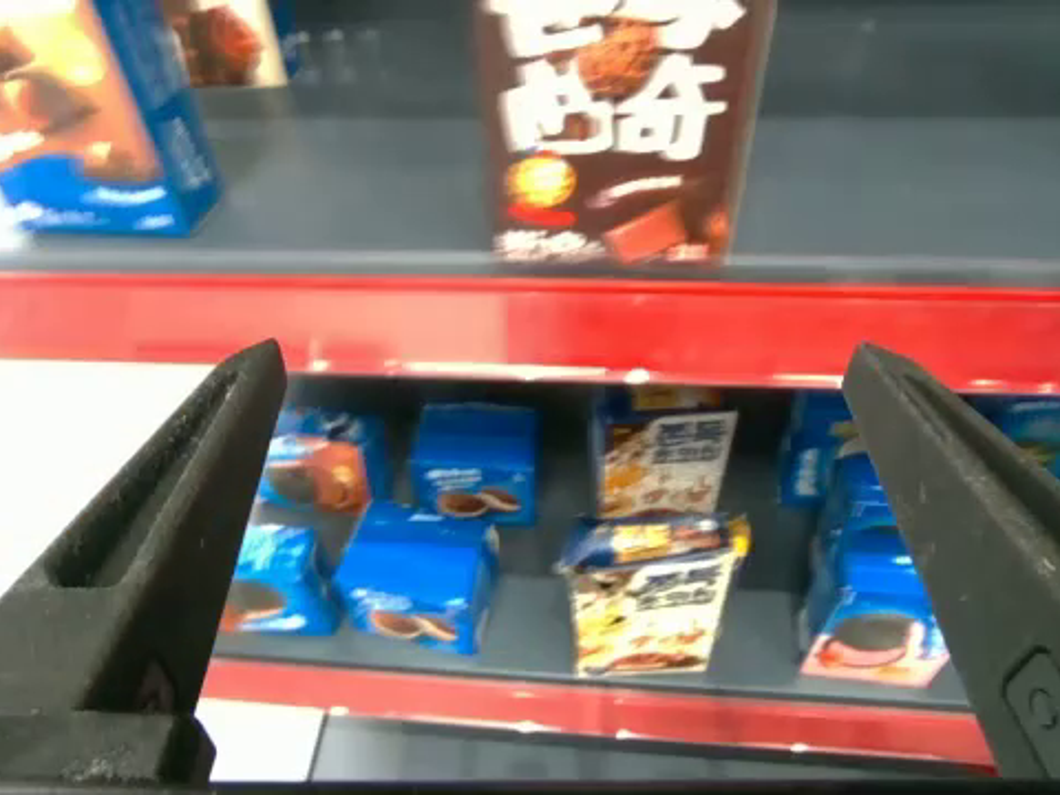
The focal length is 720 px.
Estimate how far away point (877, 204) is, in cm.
29.9
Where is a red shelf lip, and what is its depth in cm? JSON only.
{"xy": [1041, 341], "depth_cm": 27.0}
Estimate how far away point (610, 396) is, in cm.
56.3
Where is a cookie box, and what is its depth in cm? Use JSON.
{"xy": [475, 438], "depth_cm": 61.8}
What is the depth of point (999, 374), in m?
0.28
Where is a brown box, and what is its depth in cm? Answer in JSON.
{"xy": [619, 78], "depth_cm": 23.0}
